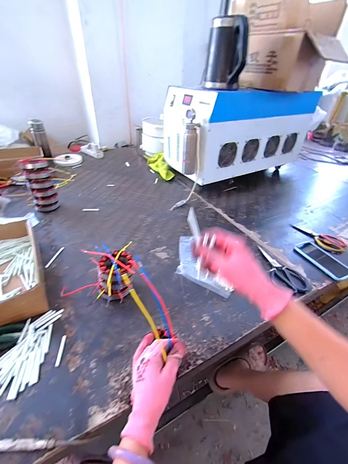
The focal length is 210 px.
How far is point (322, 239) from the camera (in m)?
0.803
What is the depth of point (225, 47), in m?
0.764
